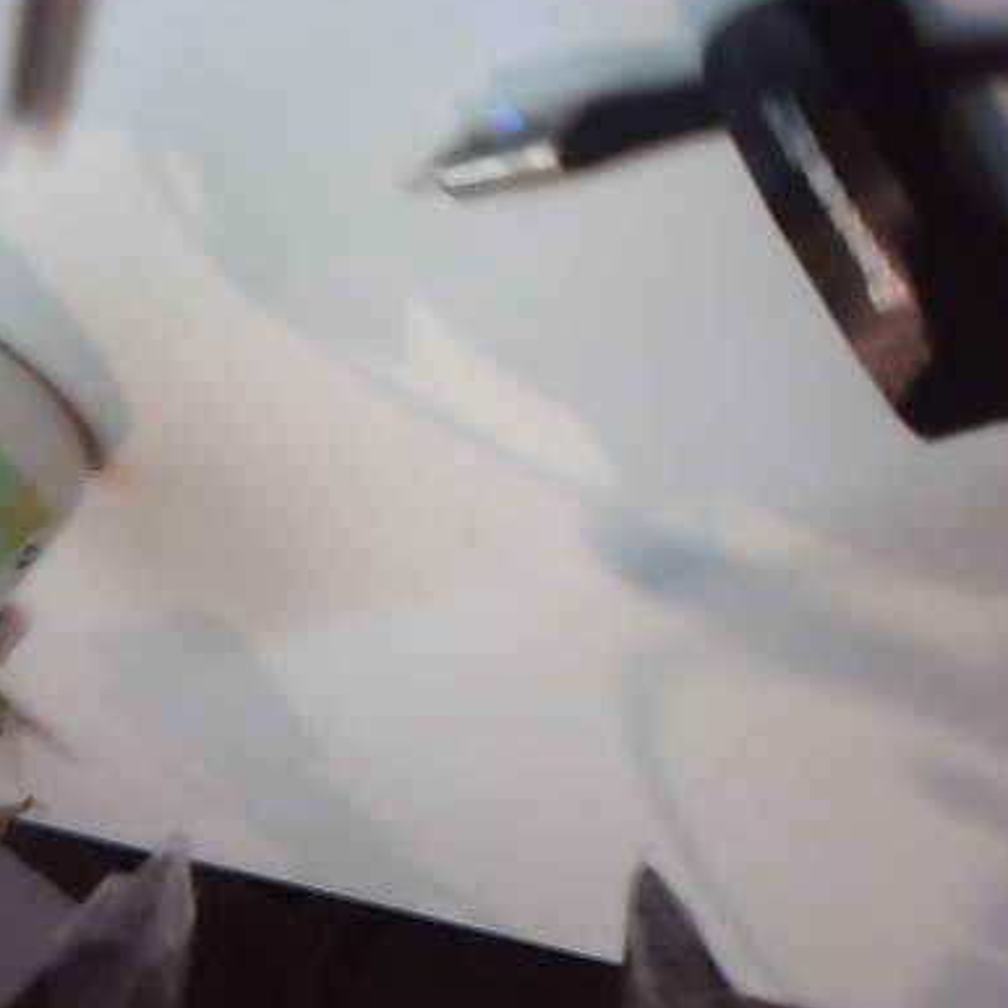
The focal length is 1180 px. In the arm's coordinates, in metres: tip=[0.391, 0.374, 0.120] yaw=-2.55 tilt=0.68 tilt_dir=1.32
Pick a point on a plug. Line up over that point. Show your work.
Plug: pixel (562, 139)
Going straight down, the gripper lands at: (794, 285)
Offset right in the picture ≈ -0.027 m
Offset up in the picture ≈ 0.013 m
Picture right, in the arm's axes = (cos(yaw), sin(yaw)) = (cos(-2.55), sin(-2.55)) = (-0.830, -0.558)
Picture up, in the arm's axes = (-sin(yaw), cos(yaw)) = (0.558, -0.830)
Move = offset right × picture right + offset up × picture up = -0.027 × (-0.830, -0.558) + 0.013 × (0.558, -0.830) = (0.030, 0.004) m
Goal = tip + move = (0.391, 0.374) + (0.030, 0.004) = (0.421, 0.378) m
Length of the move = √(0.030² + 0.004²) = 0.030 m
Lined up before moving (within 0.02 m)? 0.030 ≥ 0.02, so no
